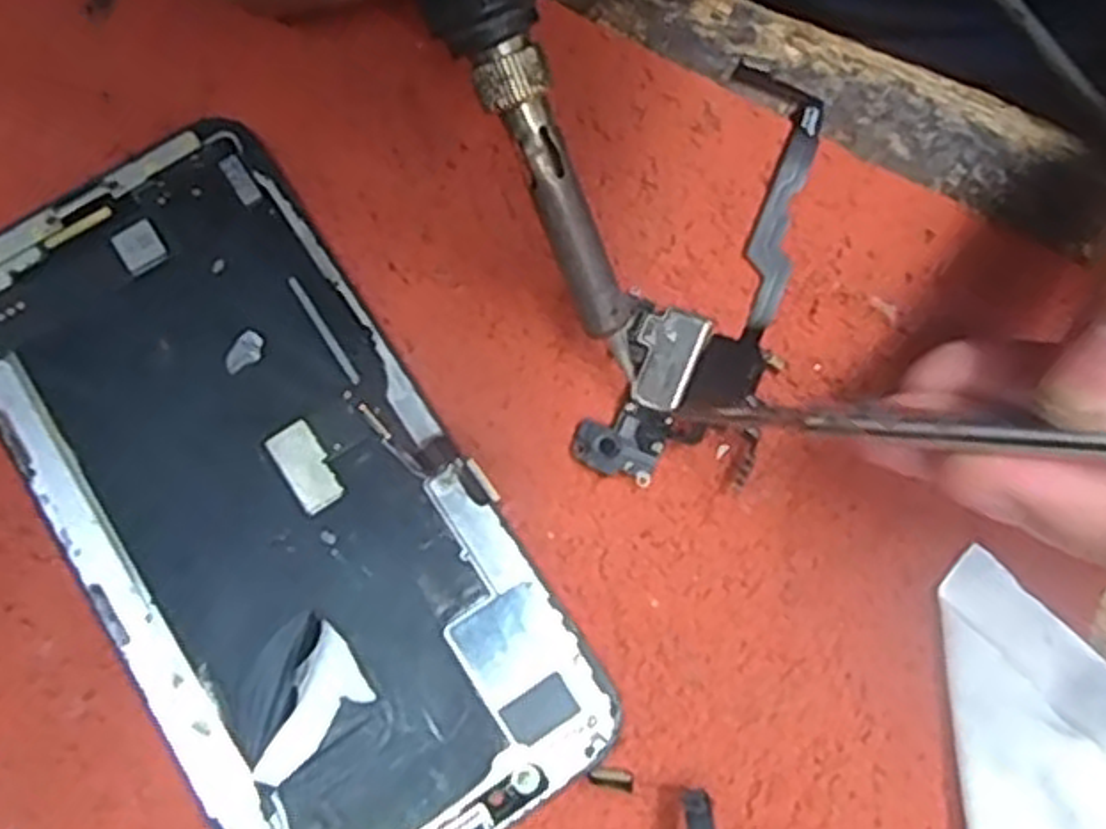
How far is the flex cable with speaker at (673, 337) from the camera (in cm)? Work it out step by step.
Edge pixels: (812, 95), (633, 481)
Physical size ≈ 8.2 cm
Size in pixels = √((812 − 633)² + (481 − 95)²) = 425 px
Focal length ≈ 1010 px
Distance = focal length × physical size / size in pixels = 1010 × 8.2 / 425 = 19.5 cm
